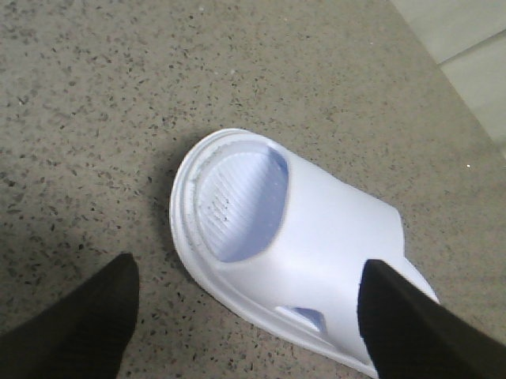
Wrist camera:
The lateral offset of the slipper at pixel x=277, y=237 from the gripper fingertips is 1.2 cm to the right.
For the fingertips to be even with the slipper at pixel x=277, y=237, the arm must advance 6.1 cm.
